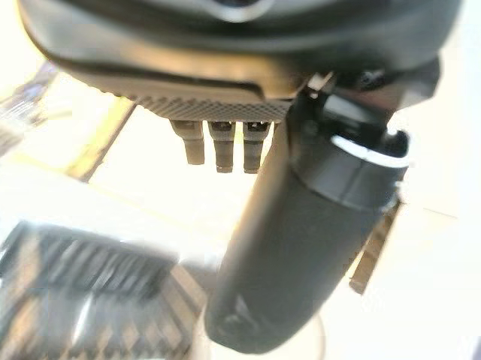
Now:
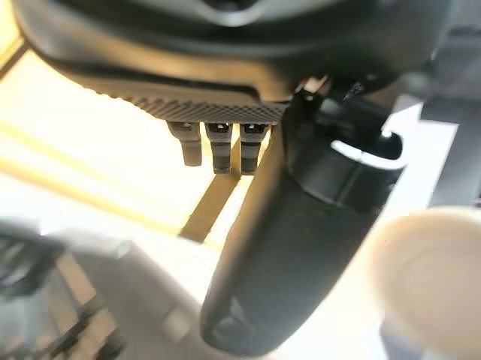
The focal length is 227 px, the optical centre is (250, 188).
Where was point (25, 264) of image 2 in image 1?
[132, 298]
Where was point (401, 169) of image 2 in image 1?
on the gripper
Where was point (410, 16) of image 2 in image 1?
on the gripper
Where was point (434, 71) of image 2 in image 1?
on the gripper
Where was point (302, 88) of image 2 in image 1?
on the gripper
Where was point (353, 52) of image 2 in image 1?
on the gripper
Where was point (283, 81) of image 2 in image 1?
on the gripper
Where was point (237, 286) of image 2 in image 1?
on the gripper
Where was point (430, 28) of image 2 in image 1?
on the gripper
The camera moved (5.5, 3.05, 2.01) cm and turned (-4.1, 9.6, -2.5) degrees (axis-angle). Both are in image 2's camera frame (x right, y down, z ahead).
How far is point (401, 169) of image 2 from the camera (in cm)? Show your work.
Same point in image 1: it moves with the camera, so can't triangulate
Depth ≈ 5.9 cm
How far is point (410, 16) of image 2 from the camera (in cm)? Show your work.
Same point in image 1: it moves with the camera, so can't triangulate
Depth ≈ 4.3 cm
